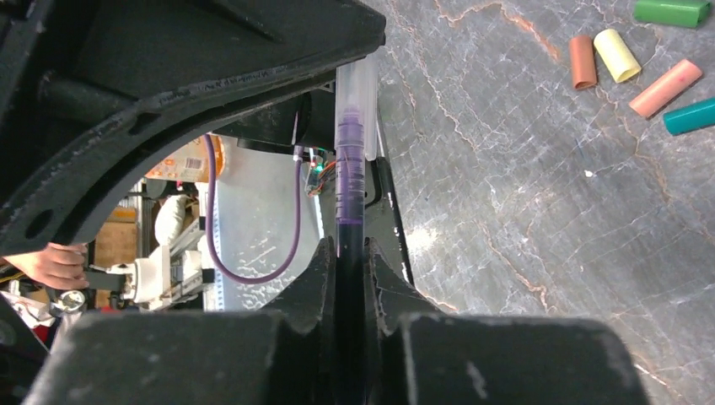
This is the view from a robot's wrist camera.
What's the camera's distance to the point at 192,134 (cm)? Return JSON.
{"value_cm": 12.0}
From the point at 455,121, how far is the point at 242,302 (cm)? Return JSON.
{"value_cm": 47.2}
Say whether the point at 242,302 sits closer to the lens than the point at 588,272 does. Return JSON.
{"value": false}
Quick one: depth of the point at 455,121 (cm)? Return JSON.
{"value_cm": 30.3}
How far does the camera sit from the point at 78,278 (cm)? Return JSON.
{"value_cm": 59.1}
